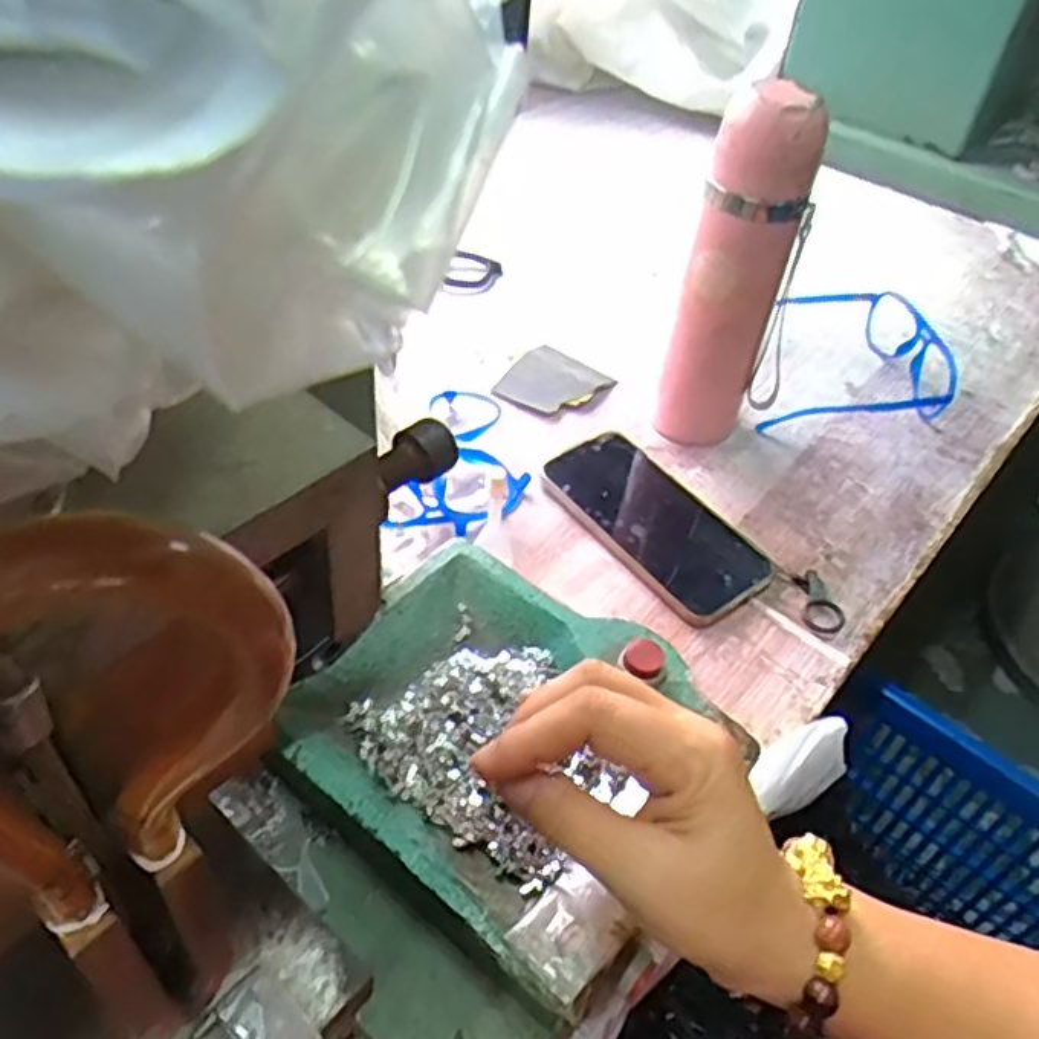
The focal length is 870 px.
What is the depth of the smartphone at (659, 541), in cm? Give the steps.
Edge pixels: (569, 448), (742, 604)
Real span across the line of sight ≈ 15.6 cm
Apparent span = sqrt((742 - 569)^2 + (604 - 448)^2) = 233 px
Distance = focal length * real span / apparent span = 870 * 15.6 / 233 = 58.2 cm
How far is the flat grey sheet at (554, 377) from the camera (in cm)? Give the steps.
Edge pixels: (492, 392), (616, 382)
Real span across the line of sight ≈ 9.7 cm
Apparent span = sqrt((616 - 492)^2 + (392 - 382)^2) = 124 px
Distance = focal length * real span / apparent span = 870 * 9.7 / 124 = 68.1 cm
